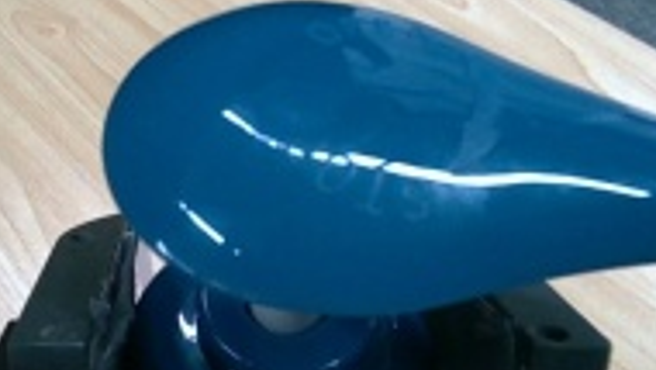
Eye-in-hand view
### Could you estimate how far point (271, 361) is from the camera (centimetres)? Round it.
8

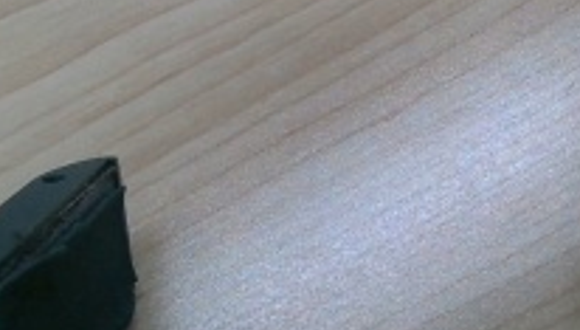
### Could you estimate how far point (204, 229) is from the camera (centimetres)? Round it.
11

